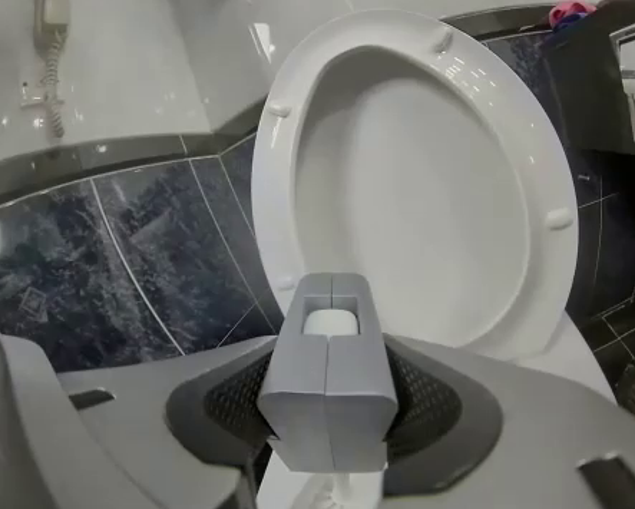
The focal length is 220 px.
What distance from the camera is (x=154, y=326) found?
33.6cm

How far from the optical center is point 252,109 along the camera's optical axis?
440mm

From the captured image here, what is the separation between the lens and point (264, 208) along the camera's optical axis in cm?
24.6

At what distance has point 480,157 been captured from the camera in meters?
0.16

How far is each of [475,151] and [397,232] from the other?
119 millimetres

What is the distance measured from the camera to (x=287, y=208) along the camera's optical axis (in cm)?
21.7

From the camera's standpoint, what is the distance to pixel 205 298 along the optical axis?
1.457 feet

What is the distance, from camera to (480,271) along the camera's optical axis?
0.19m

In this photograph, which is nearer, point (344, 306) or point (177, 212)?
point (344, 306)

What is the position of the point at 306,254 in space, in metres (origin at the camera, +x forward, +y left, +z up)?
(0.223, 0.012, 0.000)

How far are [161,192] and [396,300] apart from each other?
1.527 ft

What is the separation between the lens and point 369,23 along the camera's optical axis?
0.493 feet

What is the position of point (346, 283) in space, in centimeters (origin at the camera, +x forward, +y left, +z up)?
(12.6, -1.6, -1.7)

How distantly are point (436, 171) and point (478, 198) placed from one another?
5.1cm

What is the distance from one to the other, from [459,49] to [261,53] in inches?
17.66

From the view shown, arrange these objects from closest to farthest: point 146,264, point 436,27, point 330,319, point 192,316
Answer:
point 330,319, point 436,27, point 146,264, point 192,316

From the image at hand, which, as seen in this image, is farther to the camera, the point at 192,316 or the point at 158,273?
the point at 192,316
